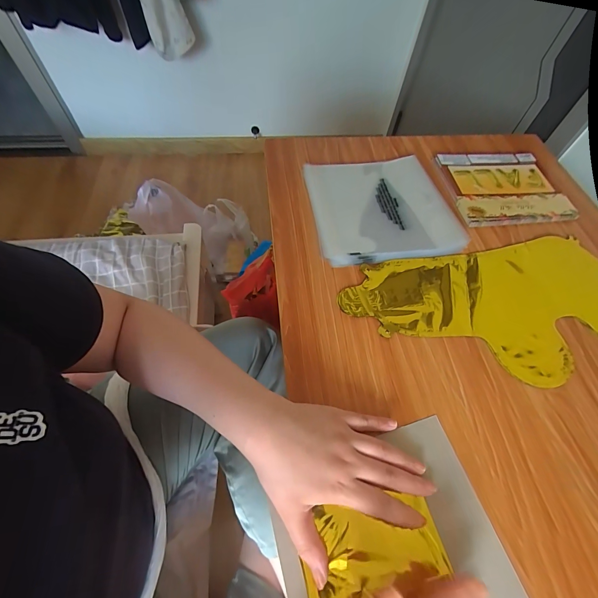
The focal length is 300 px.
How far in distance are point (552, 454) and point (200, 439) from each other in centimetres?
44.3

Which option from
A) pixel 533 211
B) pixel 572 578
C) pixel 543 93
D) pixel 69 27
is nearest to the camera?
pixel 572 578

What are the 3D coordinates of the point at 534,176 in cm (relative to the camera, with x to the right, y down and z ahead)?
(40.2, -21.0, 51.3)

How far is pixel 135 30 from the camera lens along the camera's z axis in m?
1.16

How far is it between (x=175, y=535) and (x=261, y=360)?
33.3 centimetres

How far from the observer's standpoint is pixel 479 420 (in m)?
0.33

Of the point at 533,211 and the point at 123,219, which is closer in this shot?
the point at 533,211

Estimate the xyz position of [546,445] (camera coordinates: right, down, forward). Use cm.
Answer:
(25.8, 15.2, 31.3)

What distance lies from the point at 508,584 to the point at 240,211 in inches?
52.45

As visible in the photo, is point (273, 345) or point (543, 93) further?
point (543, 93)

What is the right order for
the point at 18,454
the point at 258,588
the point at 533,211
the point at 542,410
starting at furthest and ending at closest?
1. the point at 533,211
2. the point at 258,588
3. the point at 542,410
4. the point at 18,454

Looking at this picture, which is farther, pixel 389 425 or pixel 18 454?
pixel 389 425

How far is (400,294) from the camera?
1.281 feet

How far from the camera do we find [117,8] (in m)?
1.13

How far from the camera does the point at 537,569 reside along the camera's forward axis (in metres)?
0.26

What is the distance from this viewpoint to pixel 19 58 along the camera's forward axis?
4.288ft

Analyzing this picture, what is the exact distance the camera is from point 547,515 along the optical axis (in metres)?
0.28

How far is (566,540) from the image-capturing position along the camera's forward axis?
0.28 m

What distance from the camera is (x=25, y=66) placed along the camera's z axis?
1292 millimetres

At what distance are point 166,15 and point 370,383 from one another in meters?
1.33

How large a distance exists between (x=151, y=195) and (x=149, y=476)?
99.4 centimetres

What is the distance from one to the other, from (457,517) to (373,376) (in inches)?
5.69

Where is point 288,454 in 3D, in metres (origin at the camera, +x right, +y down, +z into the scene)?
(-0.009, 0.134, 0.260)
